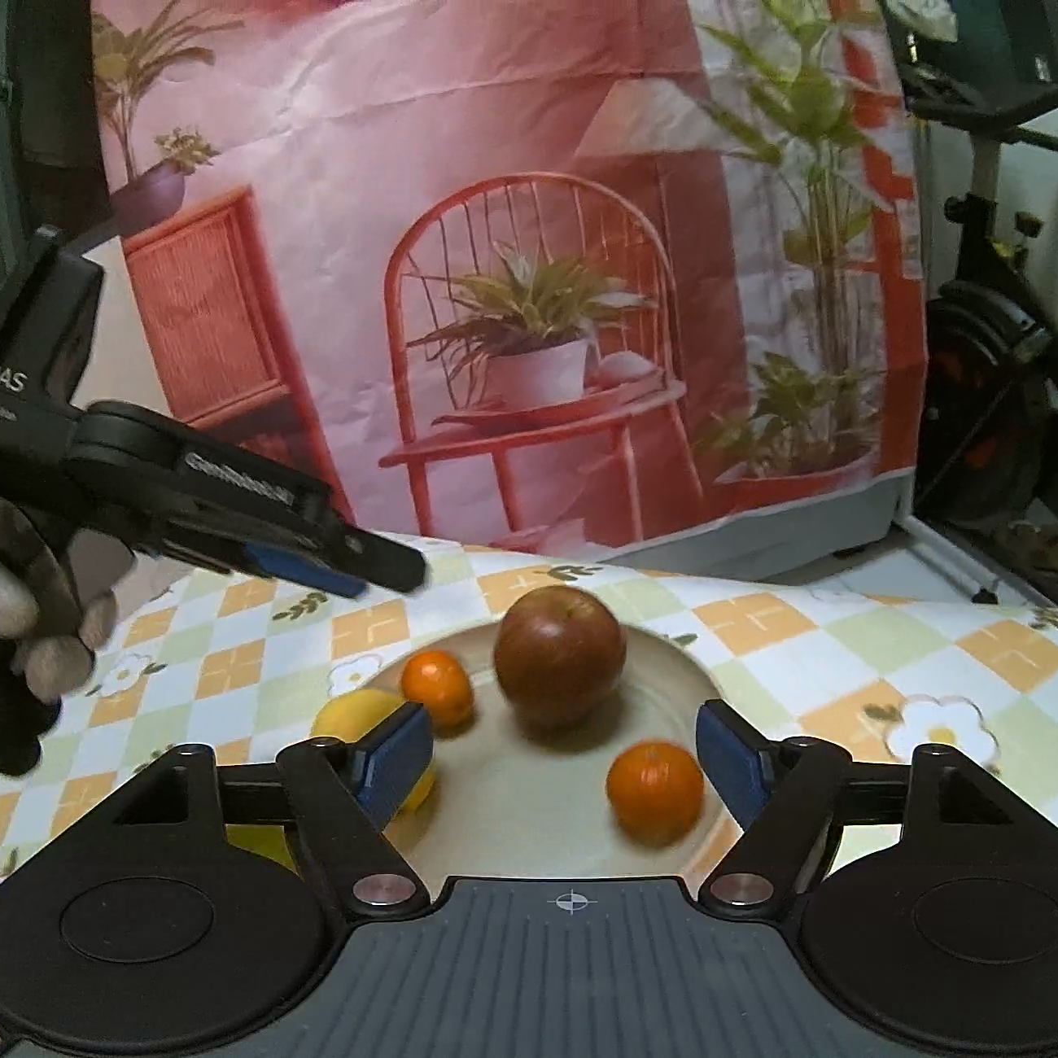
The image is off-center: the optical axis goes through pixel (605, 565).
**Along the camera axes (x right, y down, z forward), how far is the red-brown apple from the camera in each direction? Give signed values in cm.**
(-0.1, 3.8, 26.1)

